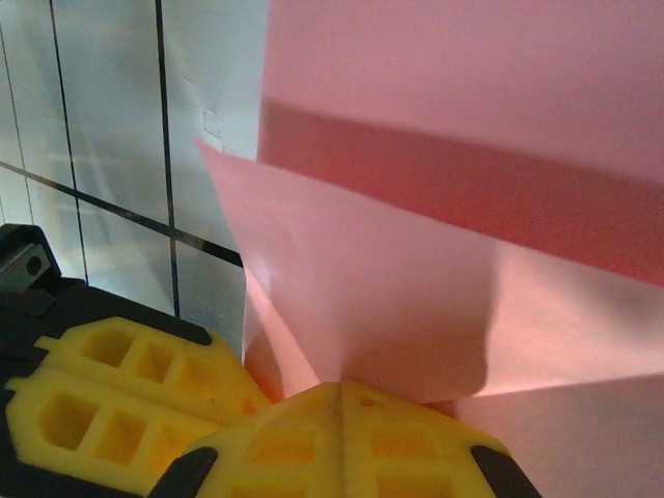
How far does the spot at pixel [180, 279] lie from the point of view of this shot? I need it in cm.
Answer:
14 centimeters
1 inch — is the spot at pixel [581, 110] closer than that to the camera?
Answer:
no
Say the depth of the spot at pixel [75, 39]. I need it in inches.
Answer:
7 inches
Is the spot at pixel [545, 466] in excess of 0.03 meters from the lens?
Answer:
yes
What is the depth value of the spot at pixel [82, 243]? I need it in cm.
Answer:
21 centimeters
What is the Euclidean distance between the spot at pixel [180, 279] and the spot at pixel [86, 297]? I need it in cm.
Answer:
4 centimeters
